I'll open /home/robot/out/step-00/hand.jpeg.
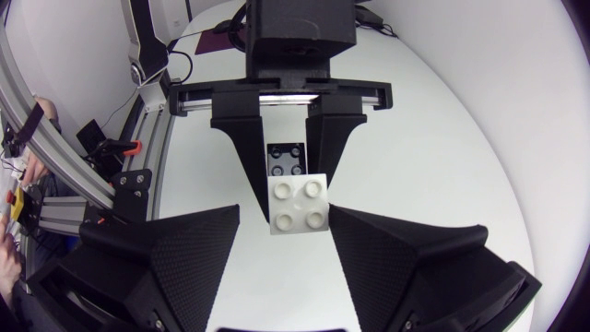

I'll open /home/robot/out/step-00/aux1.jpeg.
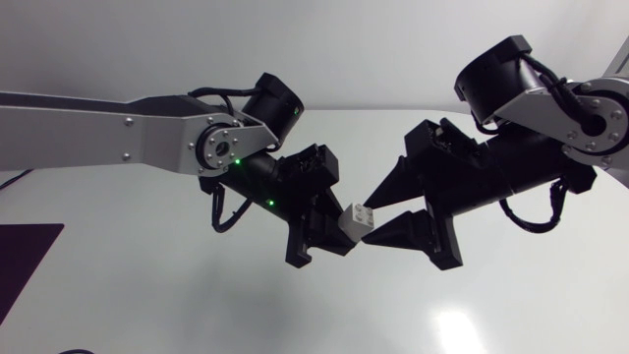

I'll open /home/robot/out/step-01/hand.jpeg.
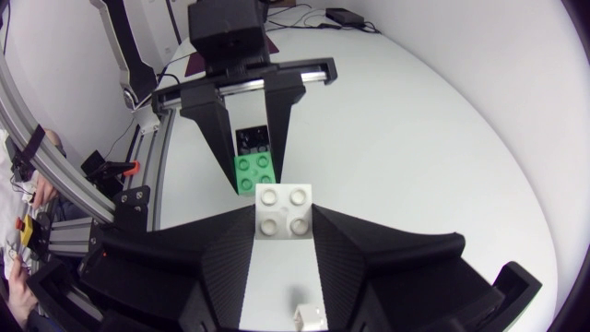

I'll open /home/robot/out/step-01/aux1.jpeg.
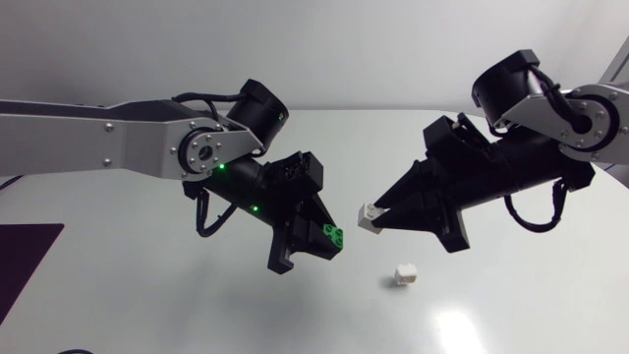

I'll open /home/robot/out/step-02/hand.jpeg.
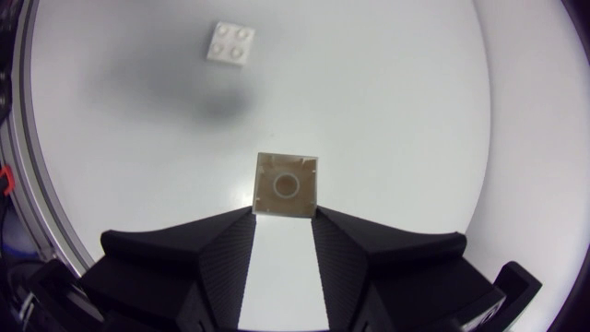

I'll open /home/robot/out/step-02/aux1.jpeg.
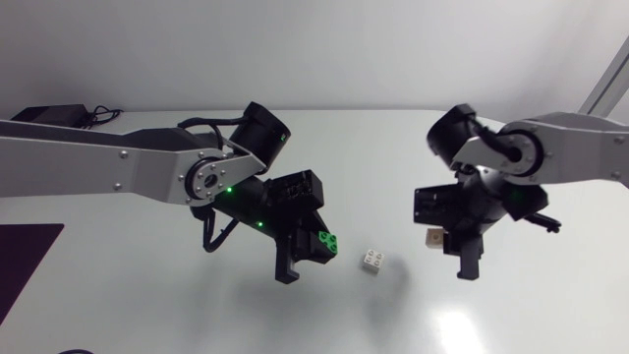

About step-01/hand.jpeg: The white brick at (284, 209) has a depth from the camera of 0.113m.
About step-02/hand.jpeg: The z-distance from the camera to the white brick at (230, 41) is 0.142m.
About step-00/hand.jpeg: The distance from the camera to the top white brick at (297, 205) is 0.109m.
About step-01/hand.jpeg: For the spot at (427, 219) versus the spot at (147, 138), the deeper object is the spot at (147, 138).
